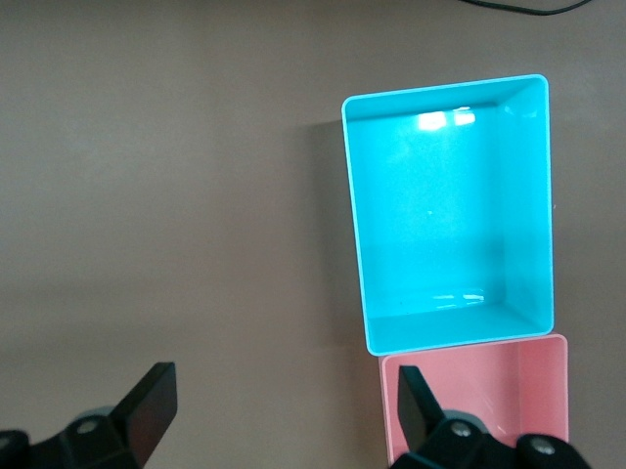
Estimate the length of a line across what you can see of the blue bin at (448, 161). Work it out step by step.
Real size ≈ 25.1 cm
Edge pixels: (355, 225), (551, 205)
Size in the image = √((551 - 355)² + (225 - 205)²) = 197 px
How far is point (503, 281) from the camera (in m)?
0.57
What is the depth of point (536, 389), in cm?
55.6
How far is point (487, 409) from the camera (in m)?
0.60
